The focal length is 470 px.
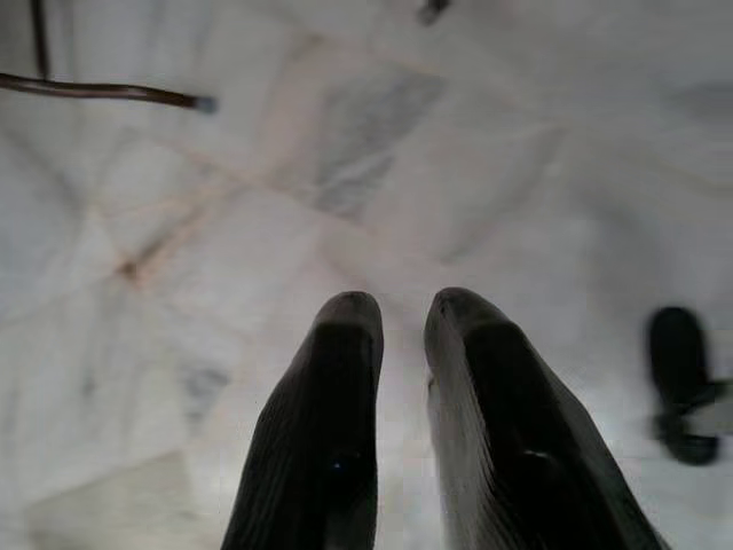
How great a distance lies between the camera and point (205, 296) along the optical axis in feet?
2.567

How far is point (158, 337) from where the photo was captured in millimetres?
794

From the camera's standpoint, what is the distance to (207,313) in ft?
2.557

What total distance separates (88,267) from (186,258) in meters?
0.191

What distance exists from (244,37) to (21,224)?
537 mm

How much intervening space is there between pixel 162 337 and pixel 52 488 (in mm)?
355

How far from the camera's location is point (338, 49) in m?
0.784

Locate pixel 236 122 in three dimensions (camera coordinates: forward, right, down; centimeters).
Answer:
(79.6, -23.4, -26.5)

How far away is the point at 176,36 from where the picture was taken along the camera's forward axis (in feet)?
2.675

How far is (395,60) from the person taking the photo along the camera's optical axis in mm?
772

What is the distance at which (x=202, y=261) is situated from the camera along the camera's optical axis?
2.584 ft

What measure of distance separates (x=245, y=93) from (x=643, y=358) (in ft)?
2.430

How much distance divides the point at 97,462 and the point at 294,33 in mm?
826

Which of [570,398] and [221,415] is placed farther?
[221,415]

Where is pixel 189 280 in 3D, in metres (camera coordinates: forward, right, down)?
(0.789, -0.312, 0.007)

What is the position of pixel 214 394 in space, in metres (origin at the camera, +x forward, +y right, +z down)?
(0.768, -0.261, 0.197)

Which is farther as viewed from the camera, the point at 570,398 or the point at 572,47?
the point at 572,47

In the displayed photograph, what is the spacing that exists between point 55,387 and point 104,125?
1.583ft

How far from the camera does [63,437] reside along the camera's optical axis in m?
0.828

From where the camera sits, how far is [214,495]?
763 millimetres
